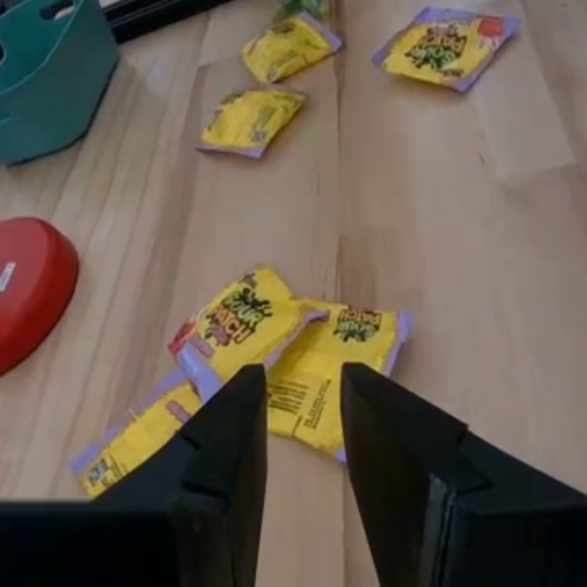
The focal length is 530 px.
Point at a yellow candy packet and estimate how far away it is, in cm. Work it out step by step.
Pixel: (247, 325)
Edge pixels: (190, 378), (289, 291)
Size in pixels = √((289 - 190)² + (378 - 291)²) = 132 px
True size ≈ 7.4 cm
Distance from the camera = focal length · true size / size in pixels = 530 · 7.4 / 132 = 29.7 cm
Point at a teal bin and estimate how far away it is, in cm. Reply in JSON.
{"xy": [25, 119], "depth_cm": 49.3}
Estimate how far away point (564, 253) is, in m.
0.260
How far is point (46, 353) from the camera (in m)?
0.365
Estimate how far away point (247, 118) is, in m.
0.410
